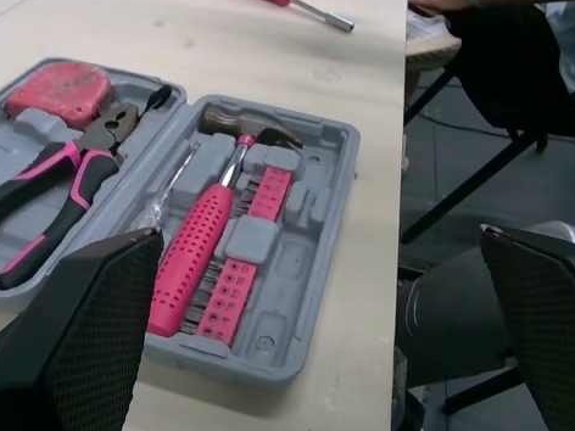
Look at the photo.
Input: Say which is nearer to the lens: the point at (262, 26) or the point at (317, 88).
A. the point at (317, 88) B. the point at (262, 26)
Output: A. the point at (317, 88)
Input: Between the point at (76, 111) and the point at (569, 408), which is at greater depth?
A. the point at (76, 111) B. the point at (569, 408)
Output: A. the point at (76, 111)
Input: Guess how far the point at (340, 231) is from the lens.
A. 0.279 m B. 0.517 m
Output: A. 0.279 m
Input: Guess how far the point at (232, 398) is from the lens.
A. 0.306 m B. 0.134 m C. 0.203 m
Output: C. 0.203 m
Input: From where this photo was taken, how far away is the point at (132, 68)?
A. 0.394 m B. 0.772 m
Output: A. 0.394 m
Input: what is distance between the point at (232, 398) and the point at (340, 231)
A. 0.116 m B. 0.075 m
Output: A. 0.116 m
Input: In three-dimensional space, how far apart are the point at (262, 26) and the point at (569, 408)?
A. 0.120 m B. 0.235 m C. 0.061 m D. 0.461 m
Output: D. 0.461 m
